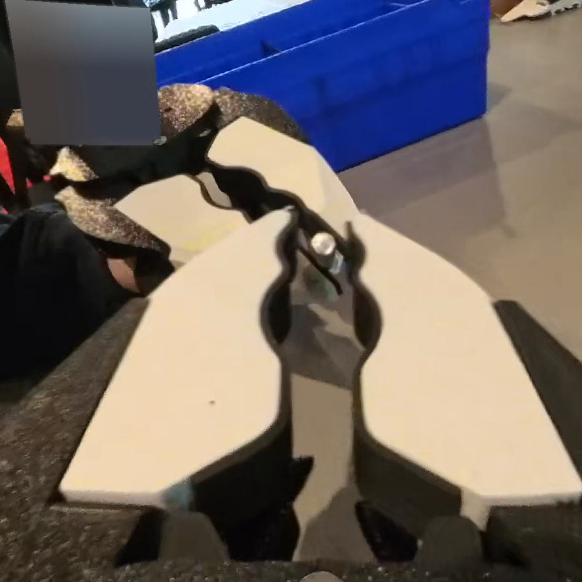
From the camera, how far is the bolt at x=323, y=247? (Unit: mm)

About 146mm.

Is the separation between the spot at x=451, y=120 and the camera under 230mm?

No.

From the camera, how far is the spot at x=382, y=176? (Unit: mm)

About 378mm.

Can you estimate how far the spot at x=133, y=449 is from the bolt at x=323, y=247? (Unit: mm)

About 88mm.

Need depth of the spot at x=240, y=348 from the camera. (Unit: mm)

About 85mm.

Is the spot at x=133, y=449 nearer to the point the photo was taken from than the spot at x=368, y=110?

Yes.

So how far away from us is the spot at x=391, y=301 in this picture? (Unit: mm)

About 94mm.

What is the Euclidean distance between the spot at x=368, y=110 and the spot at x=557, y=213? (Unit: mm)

About 165mm.

